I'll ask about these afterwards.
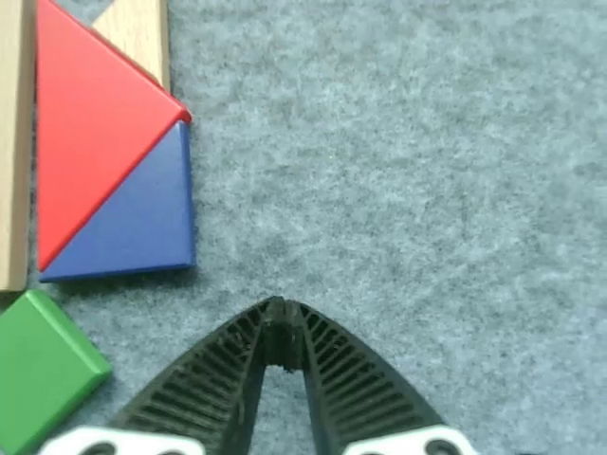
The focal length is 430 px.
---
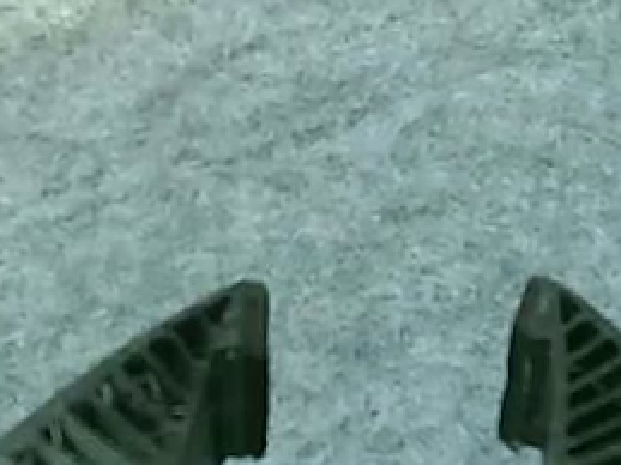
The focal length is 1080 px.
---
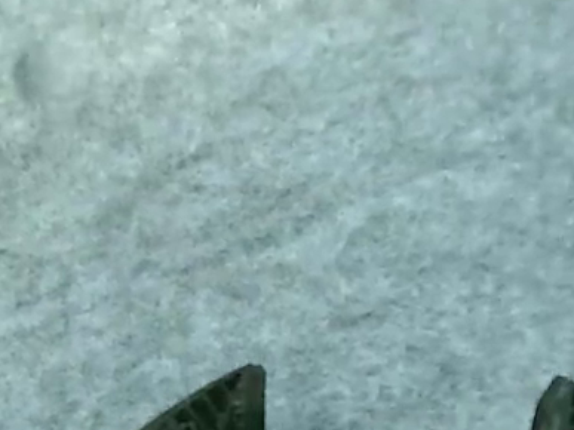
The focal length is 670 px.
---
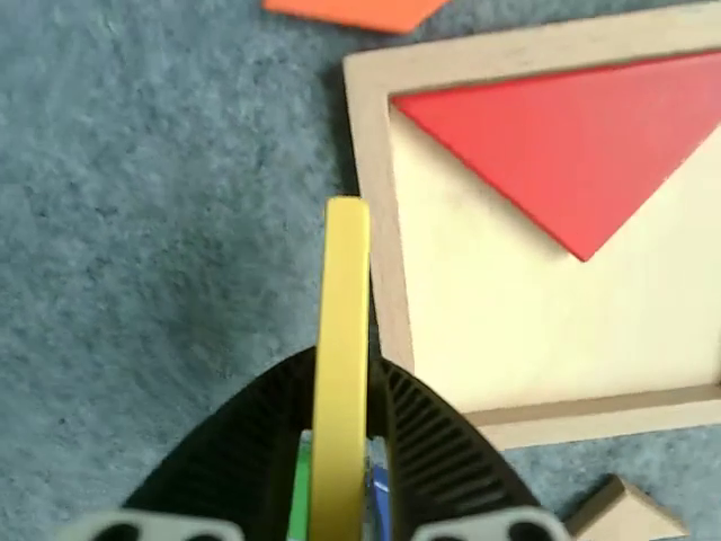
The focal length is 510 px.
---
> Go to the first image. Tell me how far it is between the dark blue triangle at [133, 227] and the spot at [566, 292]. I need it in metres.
My estimate is 0.134 meters.
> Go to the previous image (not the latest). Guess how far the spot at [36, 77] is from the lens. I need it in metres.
I'd say 0.143 meters.
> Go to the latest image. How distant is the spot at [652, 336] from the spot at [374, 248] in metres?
0.090 meters
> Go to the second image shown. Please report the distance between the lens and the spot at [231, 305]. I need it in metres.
About 0.122 meters from the camera.
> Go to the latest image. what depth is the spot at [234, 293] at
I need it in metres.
Roughly 0.150 meters from the viewpoint.
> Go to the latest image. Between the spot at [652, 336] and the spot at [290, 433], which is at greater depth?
The spot at [652, 336] is the farther one.
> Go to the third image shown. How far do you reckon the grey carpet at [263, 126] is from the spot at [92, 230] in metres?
0.041 meters
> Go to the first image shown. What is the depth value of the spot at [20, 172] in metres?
About 0.138 meters from the camera.
